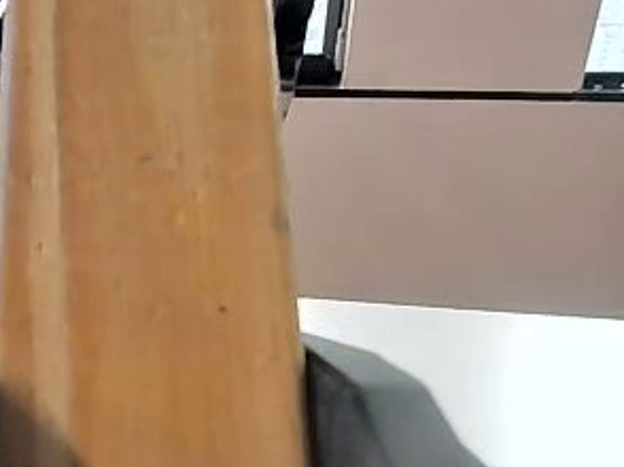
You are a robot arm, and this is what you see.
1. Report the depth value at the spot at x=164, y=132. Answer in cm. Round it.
9
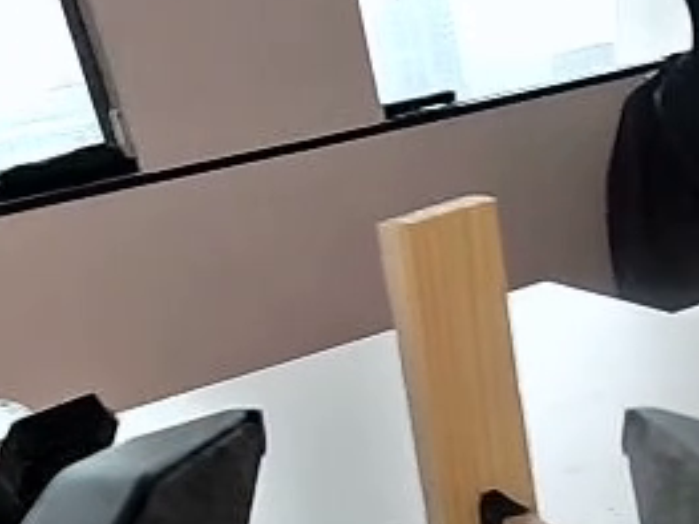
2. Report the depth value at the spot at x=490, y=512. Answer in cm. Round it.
24
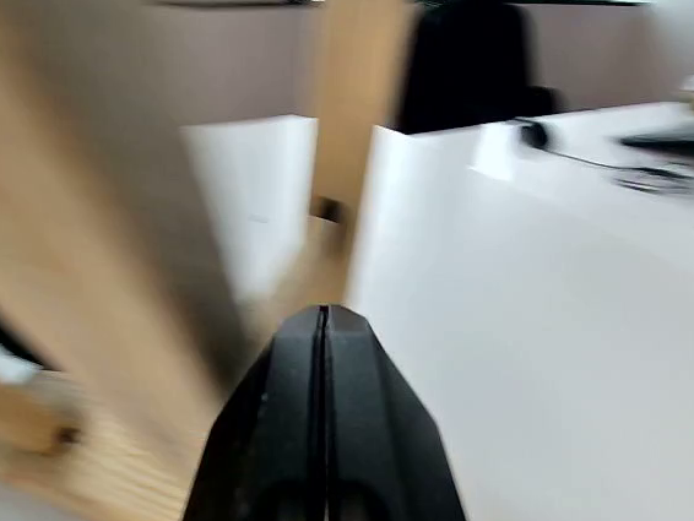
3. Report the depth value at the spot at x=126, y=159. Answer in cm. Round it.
7
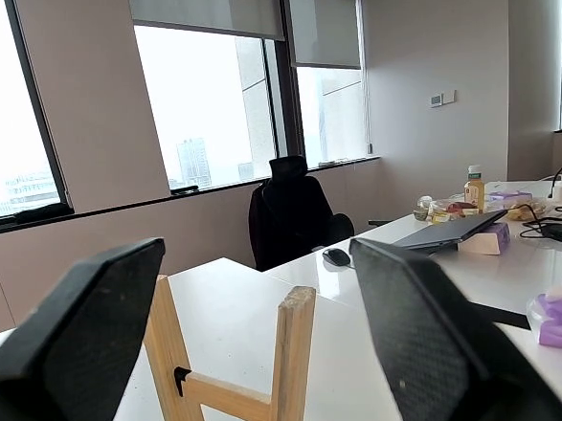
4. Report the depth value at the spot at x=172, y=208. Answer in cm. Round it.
157
